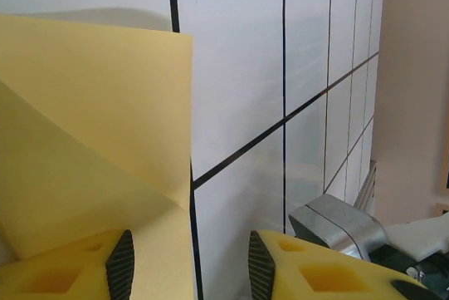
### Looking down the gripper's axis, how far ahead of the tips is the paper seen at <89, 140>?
0.8 centimeters

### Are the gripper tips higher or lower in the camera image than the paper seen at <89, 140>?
lower

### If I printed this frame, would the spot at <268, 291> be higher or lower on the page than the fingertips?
lower

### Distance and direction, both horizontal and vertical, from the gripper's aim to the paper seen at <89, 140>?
2.7 centimeters to the left / 2.9 centimeters up

